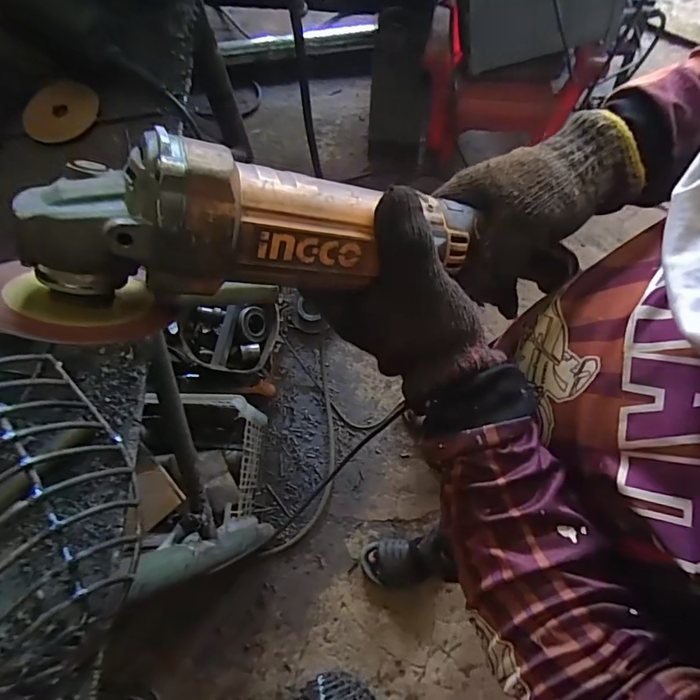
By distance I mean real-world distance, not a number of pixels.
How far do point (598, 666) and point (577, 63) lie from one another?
54.92 inches

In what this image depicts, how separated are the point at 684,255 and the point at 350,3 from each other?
1390 millimetres

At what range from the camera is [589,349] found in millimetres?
273

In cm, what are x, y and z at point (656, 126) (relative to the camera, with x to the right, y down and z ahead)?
(19.0, -13.9, 29.1)

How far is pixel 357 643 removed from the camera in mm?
1113

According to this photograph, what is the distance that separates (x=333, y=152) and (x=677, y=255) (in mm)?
1406

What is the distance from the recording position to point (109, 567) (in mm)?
345

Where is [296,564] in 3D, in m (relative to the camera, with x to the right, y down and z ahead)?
(-0.131, 0.531, 1.160)

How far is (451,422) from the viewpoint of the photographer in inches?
10.82

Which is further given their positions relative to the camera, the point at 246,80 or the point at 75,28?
the point at 246,80

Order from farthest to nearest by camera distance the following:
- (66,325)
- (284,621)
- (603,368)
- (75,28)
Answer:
(284,621) → (75,28) → (603,368) → (66,325)

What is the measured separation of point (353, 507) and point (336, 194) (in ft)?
3.488

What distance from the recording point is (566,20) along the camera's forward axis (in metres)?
1.153

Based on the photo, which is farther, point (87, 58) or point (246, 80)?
point (246, 80)

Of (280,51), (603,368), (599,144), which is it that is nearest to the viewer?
(603,368)

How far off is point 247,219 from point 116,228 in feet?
0.191

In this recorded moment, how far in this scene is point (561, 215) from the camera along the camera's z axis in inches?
11.48

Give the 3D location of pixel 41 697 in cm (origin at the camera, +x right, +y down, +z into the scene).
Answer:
(-20.8, 23.5, 31.7)

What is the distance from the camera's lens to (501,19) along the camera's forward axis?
112.3 cm

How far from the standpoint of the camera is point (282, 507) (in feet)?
3.933

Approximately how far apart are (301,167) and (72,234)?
1.390 meters

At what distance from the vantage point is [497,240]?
298 millimetres

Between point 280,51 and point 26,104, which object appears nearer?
point 26,104
